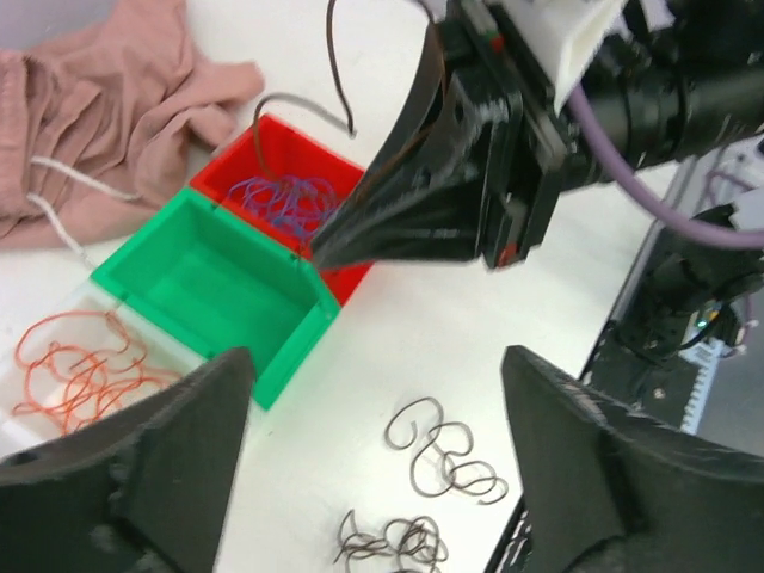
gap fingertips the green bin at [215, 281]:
16.1 inches
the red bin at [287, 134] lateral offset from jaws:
Left: 3.7 inches
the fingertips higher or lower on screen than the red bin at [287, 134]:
Lower
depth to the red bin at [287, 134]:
20.8 inches
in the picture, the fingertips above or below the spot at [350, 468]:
Above
